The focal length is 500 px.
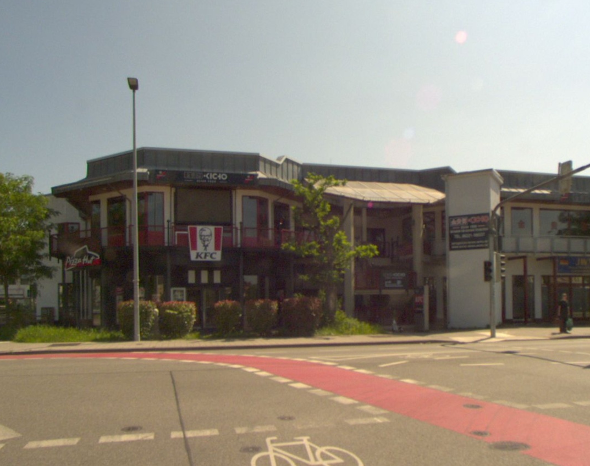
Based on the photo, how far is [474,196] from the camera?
24.6 m

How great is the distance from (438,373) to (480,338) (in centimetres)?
1046

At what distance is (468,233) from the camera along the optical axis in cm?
2453

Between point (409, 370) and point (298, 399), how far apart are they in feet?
11.3

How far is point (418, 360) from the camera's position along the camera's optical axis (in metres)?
11.8

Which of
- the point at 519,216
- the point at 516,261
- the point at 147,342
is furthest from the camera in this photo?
the point at 519,216

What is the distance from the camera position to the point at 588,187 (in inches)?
1180

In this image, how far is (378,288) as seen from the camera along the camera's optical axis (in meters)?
26.7

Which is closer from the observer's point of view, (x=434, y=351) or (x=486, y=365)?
(x=486, y=365)

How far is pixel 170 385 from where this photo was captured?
29.9 feet

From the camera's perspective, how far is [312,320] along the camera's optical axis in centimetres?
1940

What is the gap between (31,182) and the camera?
75.5 feet

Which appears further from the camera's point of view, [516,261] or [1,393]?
[516,261]

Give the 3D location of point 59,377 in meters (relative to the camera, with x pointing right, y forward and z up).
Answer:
(-4.78, 10.20, -2.98)

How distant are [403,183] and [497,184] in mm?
6097

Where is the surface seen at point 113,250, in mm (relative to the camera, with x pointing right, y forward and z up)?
(-8065, 23058, -916)

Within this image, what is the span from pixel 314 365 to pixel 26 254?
16.3 metres

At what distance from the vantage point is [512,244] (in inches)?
1048

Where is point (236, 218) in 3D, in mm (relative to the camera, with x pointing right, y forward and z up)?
(-2810, 25322, 595)

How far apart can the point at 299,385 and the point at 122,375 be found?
13.4ft

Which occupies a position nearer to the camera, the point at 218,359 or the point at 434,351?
the point at 218,359

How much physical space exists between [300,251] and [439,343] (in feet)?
23.1

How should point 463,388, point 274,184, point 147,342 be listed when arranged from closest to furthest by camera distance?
point 463,388
point 147,342
point 274,184
